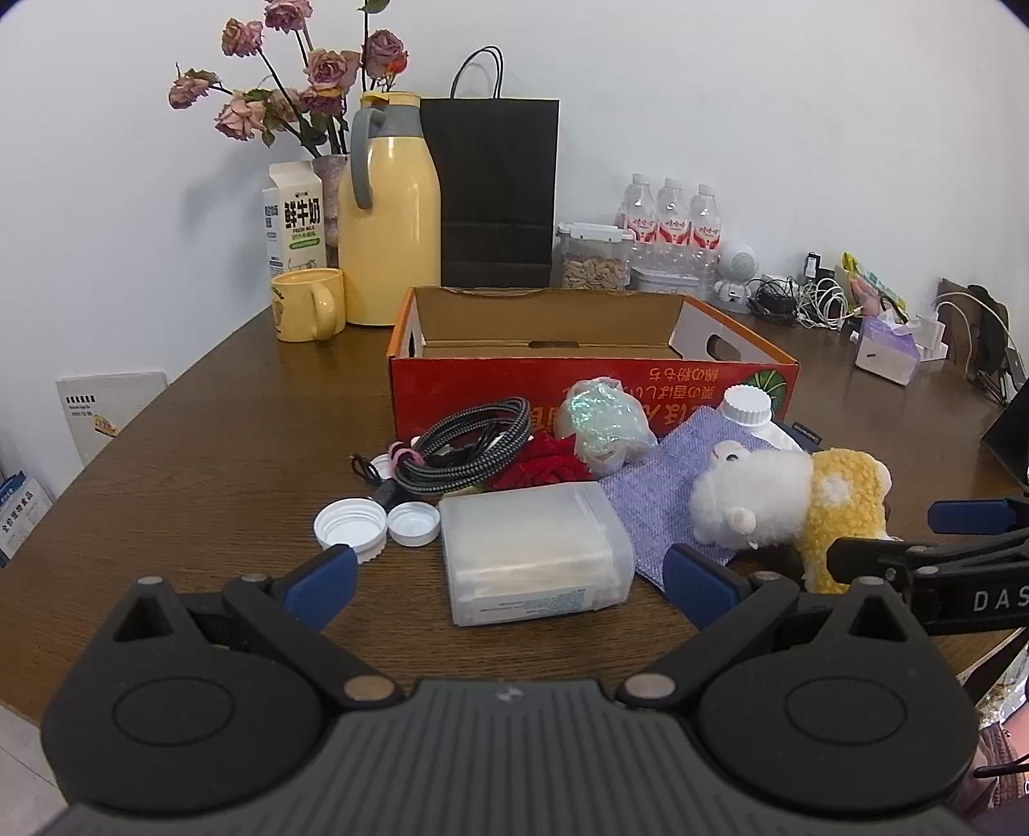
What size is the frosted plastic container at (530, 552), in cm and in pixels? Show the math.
Real size: about 8.4 cm
Edge pixels: (445, 563), (630, 541)
Size in the image = sqrt((630 - 445)^2 + (563 - 541)^2) = 186 px
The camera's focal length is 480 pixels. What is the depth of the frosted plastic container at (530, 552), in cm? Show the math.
Depth = focal length * real size / size in the image = 480 * 8.4 / 186 = 21.7 cm
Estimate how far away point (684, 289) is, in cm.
71.8
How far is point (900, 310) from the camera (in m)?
0.779
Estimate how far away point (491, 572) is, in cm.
20.1
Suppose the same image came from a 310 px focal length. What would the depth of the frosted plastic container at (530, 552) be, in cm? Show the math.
Depth = focal length * real size / size in the image = 310 * 8.4 / 186 = 14.0 cm
